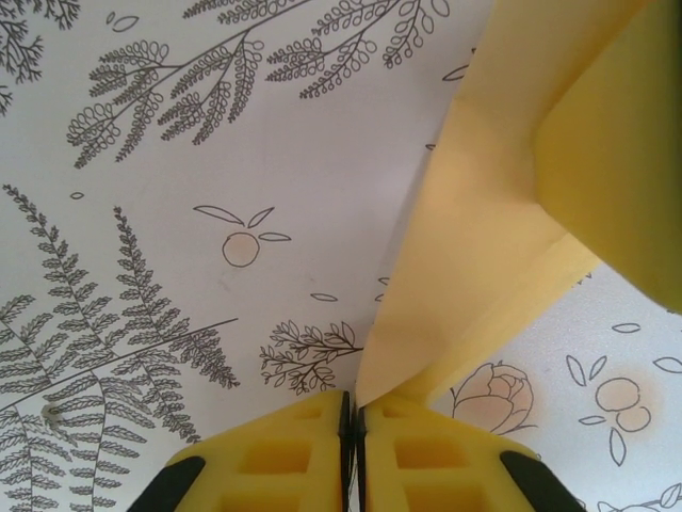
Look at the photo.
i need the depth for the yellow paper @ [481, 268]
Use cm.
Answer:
Estimated at 8.4 cm.
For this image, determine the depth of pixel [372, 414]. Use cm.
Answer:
It's about 7.6 cm away.
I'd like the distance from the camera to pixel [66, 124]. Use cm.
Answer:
Depth: 9.3 cm.
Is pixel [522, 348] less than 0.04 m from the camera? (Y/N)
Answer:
N
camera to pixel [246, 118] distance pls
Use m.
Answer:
Its depth is about 0.089 m.
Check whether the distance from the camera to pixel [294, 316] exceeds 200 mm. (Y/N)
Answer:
N
